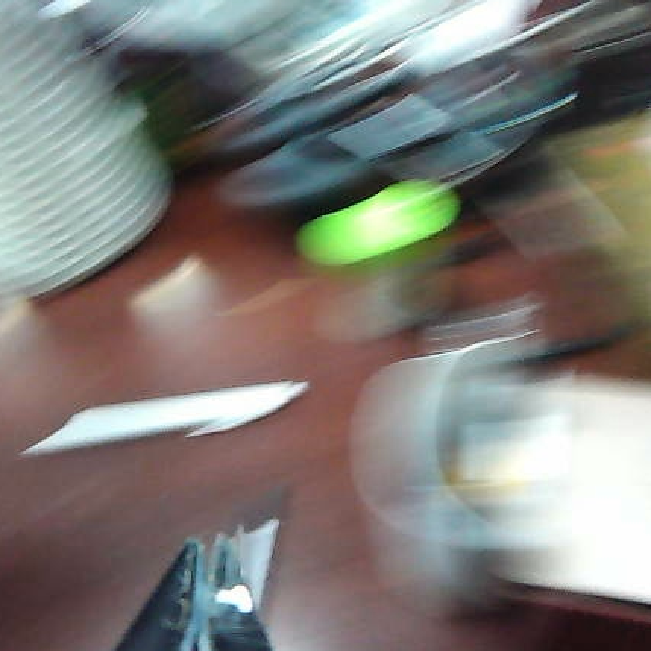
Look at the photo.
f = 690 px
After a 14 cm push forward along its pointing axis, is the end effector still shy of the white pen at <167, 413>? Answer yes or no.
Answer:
yes
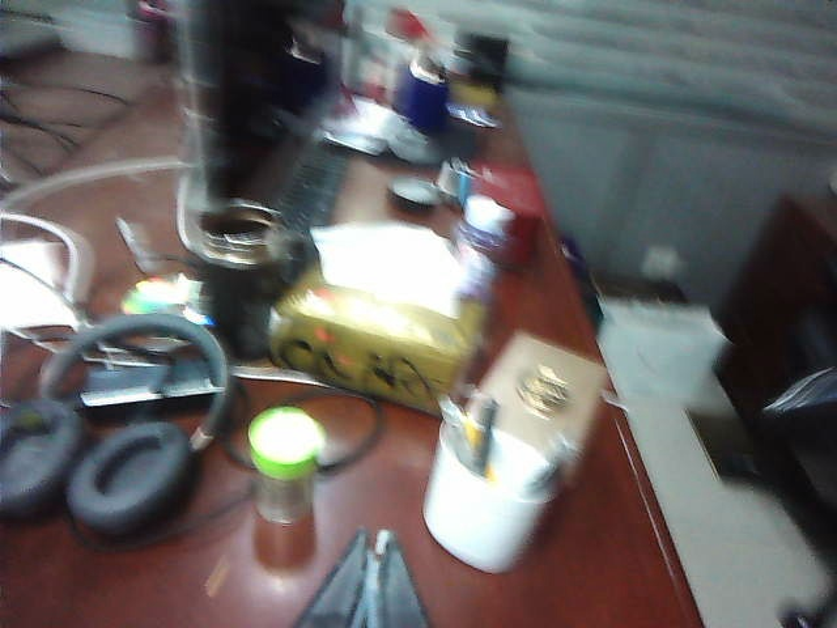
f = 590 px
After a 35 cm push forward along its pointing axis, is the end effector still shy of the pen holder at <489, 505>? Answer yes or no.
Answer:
no
